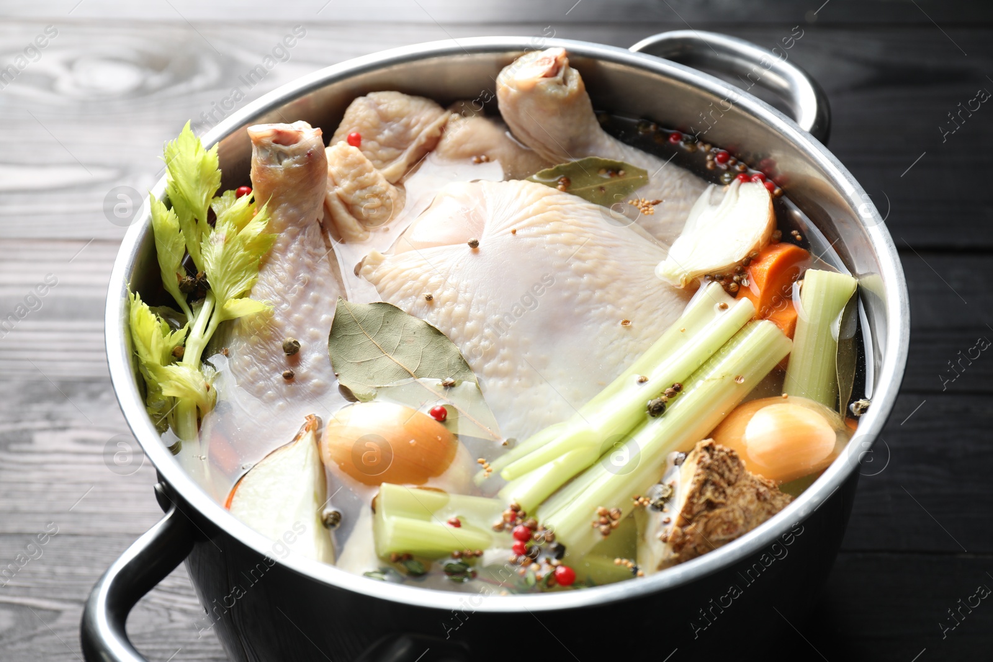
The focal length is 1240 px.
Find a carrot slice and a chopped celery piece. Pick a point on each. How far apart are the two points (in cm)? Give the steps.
Carrot slice: at (776, 284), depth ≈ 43.6 cm
Chopped celery piece: at (642, 366), depth ≈ 42.0 cm
Gap across the image ≈ 5.6 cm
Depth gap = 43.6 − 42.0 = 1.6 cm
Distance = √(gap across the image² + depth gap²) = √(5.6² + 1.6²) = 5.8 cm
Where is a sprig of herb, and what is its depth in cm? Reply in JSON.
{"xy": [220, 271], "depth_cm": 41.3}
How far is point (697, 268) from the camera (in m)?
0.440
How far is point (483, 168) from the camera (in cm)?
48.5
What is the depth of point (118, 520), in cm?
50.6
